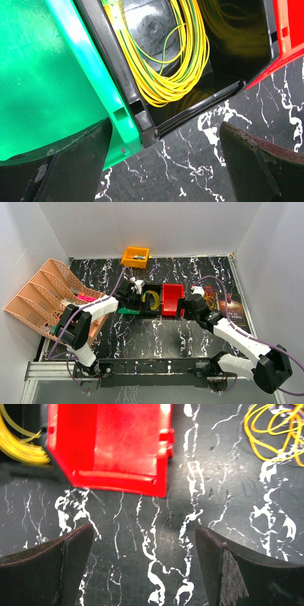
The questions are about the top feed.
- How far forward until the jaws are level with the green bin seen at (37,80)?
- 2.5 cm along the approach axis.
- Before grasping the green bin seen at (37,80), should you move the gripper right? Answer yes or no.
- no
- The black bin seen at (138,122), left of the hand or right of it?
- Left, judging by the image.
